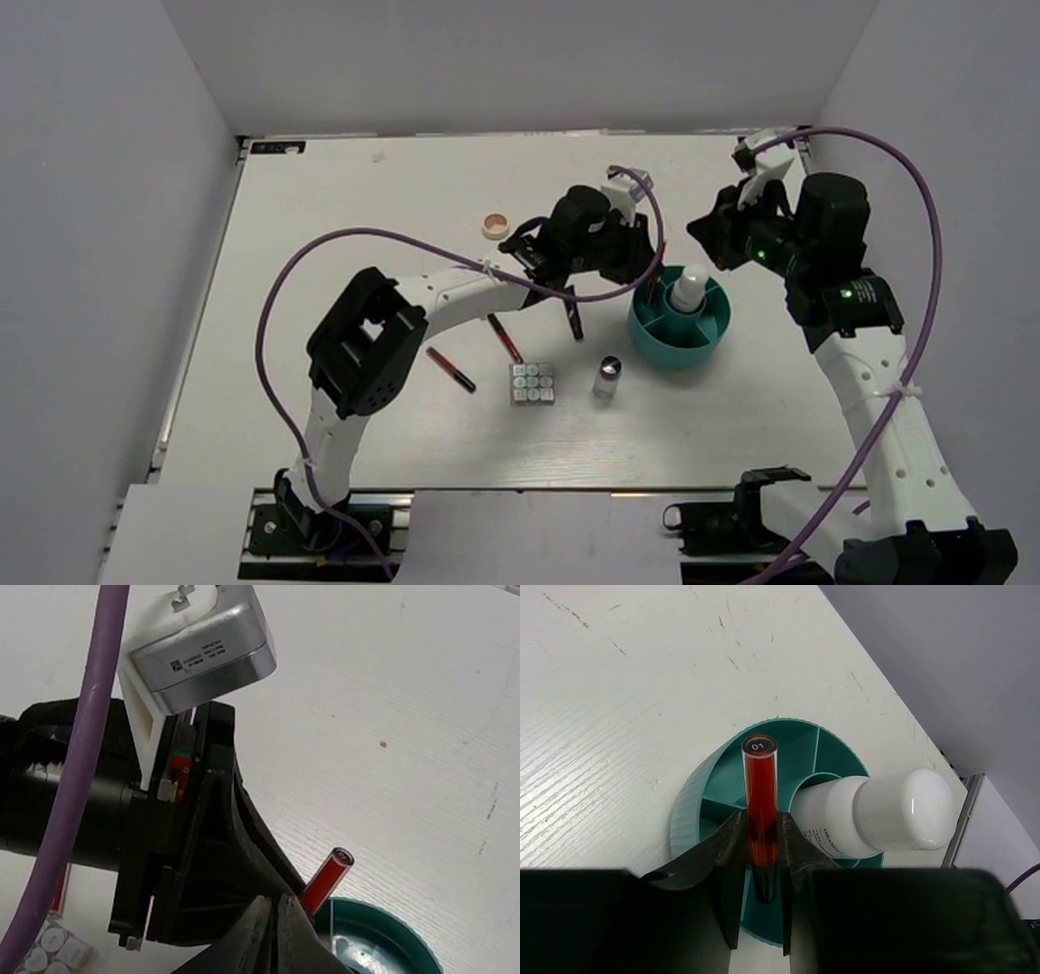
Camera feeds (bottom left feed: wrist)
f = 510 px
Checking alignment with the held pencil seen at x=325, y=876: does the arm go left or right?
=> right
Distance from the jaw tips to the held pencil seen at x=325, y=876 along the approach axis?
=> 0.074 metres in the pointing direction.
